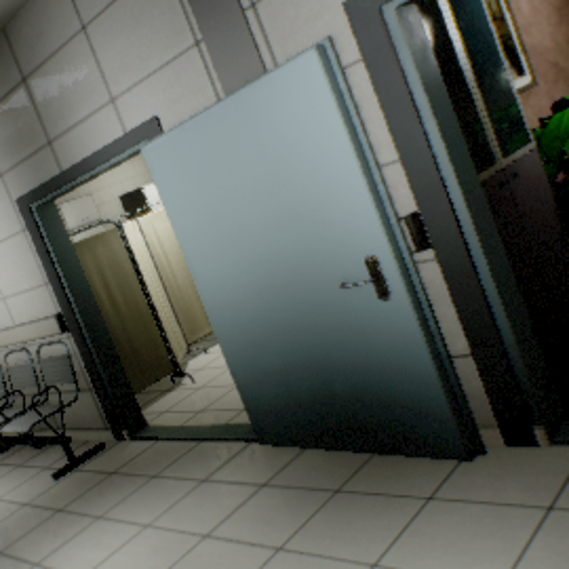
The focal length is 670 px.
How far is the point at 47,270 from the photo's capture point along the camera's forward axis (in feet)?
17.3

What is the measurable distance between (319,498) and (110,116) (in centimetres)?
263

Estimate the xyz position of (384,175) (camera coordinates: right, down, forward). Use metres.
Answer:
(0.43, -0.51, 3.36)

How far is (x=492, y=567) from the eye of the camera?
8.72 feet

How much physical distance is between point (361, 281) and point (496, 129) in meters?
1.38

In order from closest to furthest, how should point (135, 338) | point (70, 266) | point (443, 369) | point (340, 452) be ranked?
1. point (443, 369)
2. point (340, 452)
3. point (70, 266)
4. point (135, 338)

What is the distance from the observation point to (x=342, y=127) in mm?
3131

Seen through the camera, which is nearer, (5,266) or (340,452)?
(340,452)

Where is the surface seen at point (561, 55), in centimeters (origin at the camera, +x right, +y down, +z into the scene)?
(240, -208, 684)

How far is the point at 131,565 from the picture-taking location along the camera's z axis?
3.41 m

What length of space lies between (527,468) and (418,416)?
496 millimetres

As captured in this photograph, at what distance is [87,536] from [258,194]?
226 cm

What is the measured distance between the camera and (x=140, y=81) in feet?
13.1

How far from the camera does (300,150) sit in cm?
332

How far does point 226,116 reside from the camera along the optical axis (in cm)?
353

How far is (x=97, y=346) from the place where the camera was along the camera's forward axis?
5326mm

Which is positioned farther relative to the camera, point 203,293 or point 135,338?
point 135,338

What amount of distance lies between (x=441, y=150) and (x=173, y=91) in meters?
1.58

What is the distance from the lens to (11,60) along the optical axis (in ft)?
15.2

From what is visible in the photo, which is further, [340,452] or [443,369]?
[340,452]

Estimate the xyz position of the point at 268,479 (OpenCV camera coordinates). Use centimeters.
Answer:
(-12, 111, 392)

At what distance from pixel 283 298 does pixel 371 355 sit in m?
0.56

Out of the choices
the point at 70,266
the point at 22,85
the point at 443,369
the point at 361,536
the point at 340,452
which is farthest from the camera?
the point at 70,266
